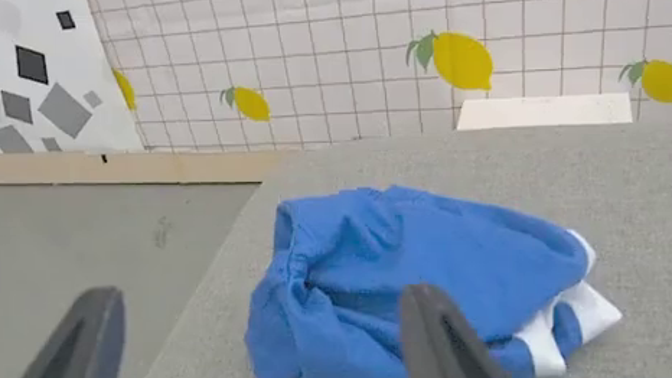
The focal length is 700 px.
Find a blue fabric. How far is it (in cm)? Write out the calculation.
Location: (367, 243)
Edges: (249, 322), (587, 264)
Size in pixels = √((587 − 249)² + (322 − 264)²) = 343 px
Actual size ≈ 15.2 cm
Depth = focal length × actual size / size in pixels = 700 × 15.2 / 343 = 31.0 cm
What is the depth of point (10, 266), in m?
1.233
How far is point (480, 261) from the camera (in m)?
0.310
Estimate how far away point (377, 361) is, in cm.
30.6
